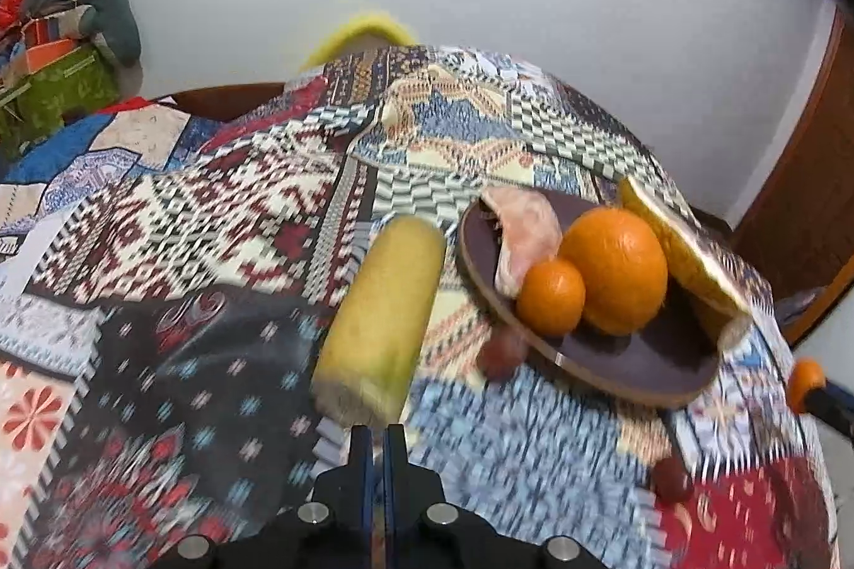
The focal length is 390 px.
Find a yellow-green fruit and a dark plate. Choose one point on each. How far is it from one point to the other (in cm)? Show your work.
Yellow-green fruit: pixel (367, 363), depth ≈ 13.3 cm
Dark plate: pixel (661, 366), depth ≈ 18.4 cm
Difference in the image plane ≈ 17.0 cm
Depth difference = 18.4 - 13.3 = 5.1 cm
Distance = sqrt(difference in the image plane^2 + depth difference^2) = sqrt(17.0^2 + 5.1^2) = 17.7 cm
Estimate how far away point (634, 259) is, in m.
0.15
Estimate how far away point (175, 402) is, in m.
0.13
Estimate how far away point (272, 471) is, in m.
0.12
